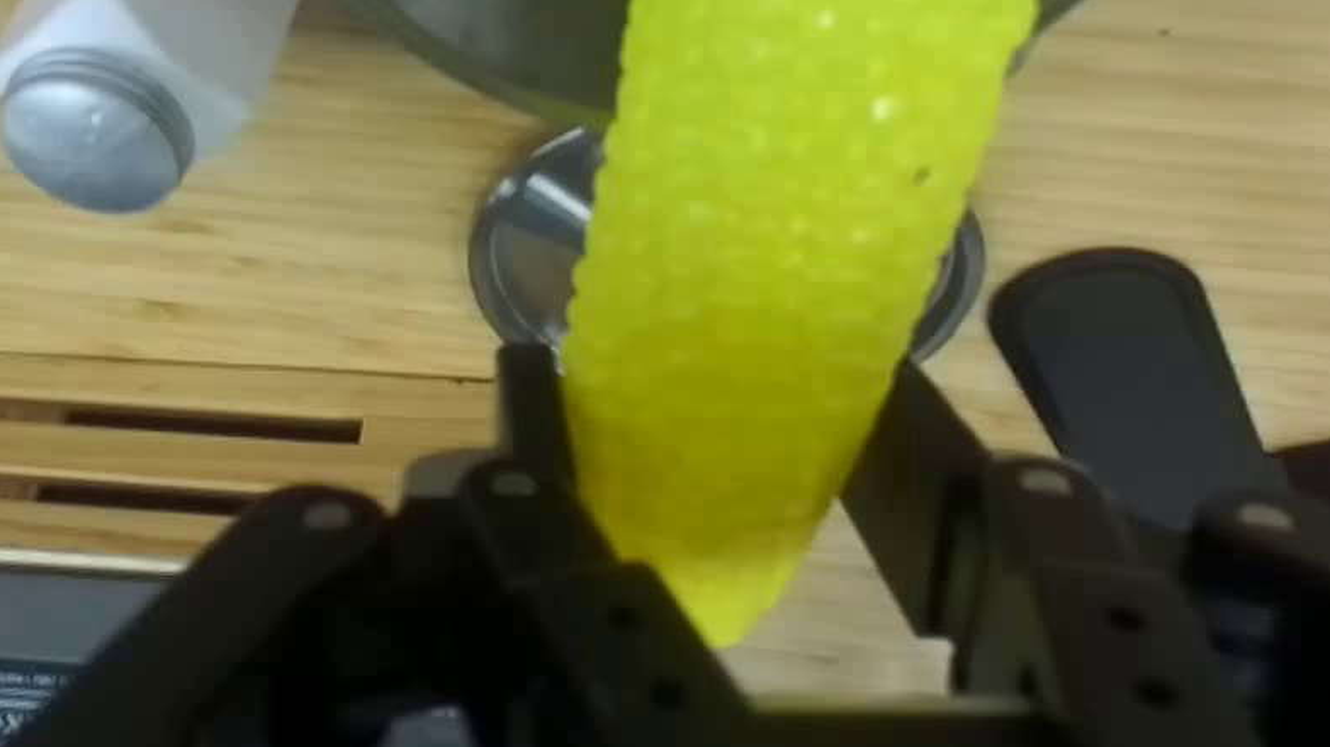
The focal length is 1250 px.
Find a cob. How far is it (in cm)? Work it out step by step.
Pixel: (843, 31)
Edge pixels: (627, 25), (980, 166)
Size in pixels = √((980 − 627)² + (166 − 25)²) = 380 px
True size ≈ 4.1 cm
Distance = focal length × true size / size in pixels = 1250 × 4.1 / 380 = 13.5 cm
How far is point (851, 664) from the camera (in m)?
0.496
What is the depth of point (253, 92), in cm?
21.6
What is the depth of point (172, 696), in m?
0.093
